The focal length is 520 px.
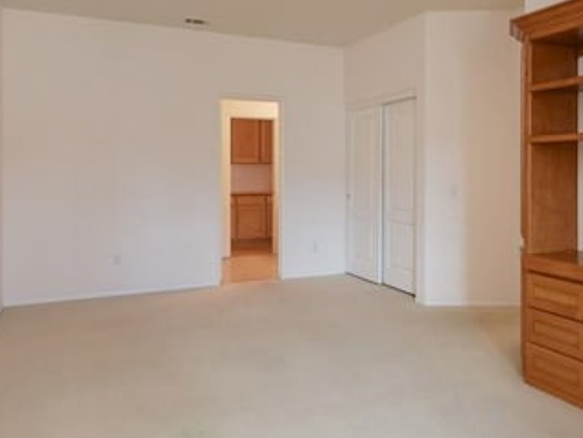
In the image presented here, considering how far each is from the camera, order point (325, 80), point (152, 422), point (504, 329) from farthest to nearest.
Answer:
1. point (325, 80)
2. point (504, 329)
3. point (152, 422)

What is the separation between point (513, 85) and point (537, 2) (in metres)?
1.50

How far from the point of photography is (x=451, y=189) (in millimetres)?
4815

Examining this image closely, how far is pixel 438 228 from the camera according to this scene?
485 centimetres

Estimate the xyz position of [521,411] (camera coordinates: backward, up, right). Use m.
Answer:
(-2.83, -0.97, 1.17)

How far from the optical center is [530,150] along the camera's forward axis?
3120 mm

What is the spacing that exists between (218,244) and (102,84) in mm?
1997

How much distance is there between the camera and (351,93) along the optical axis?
5919 millimetres

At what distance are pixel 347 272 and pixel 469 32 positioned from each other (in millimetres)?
2938

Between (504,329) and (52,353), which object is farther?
(504,329)

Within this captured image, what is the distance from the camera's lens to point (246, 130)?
835 centimetres

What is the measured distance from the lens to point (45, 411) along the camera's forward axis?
2709 millimetres

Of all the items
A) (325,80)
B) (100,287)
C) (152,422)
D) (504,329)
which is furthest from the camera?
(325,80)

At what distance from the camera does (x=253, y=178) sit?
868 cm

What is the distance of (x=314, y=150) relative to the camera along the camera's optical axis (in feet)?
19.6

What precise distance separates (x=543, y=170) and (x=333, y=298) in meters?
2.45

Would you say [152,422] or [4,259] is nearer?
[152,422]

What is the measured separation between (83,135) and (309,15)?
241cm

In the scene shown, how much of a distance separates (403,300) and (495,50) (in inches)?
96.1

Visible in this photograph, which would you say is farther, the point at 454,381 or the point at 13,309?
the point at 13,309

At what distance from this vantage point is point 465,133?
477 cm

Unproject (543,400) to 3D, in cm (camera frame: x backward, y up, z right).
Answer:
(-297, -96, 135)

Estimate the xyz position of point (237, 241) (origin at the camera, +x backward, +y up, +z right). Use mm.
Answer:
(-8617, -336, -909)
